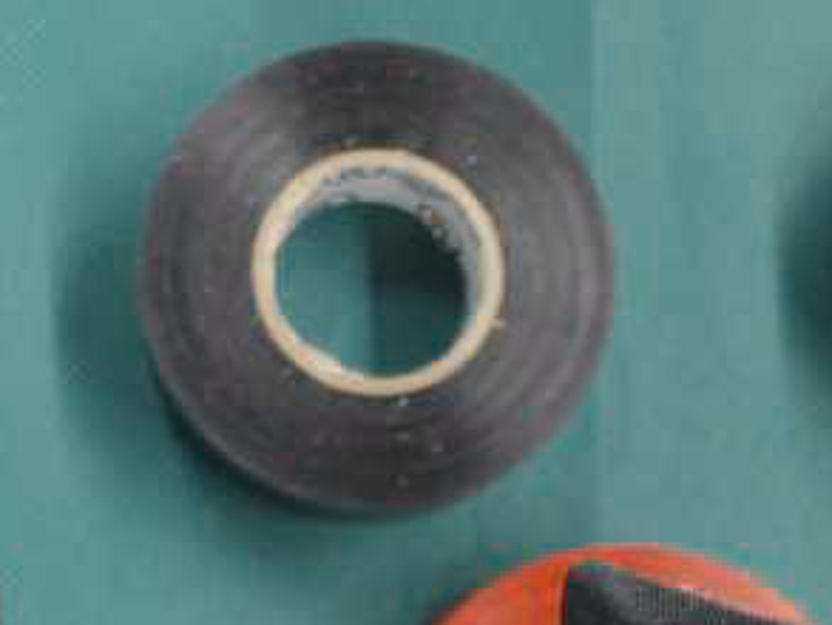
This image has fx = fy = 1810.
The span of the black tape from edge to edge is 7 cm.
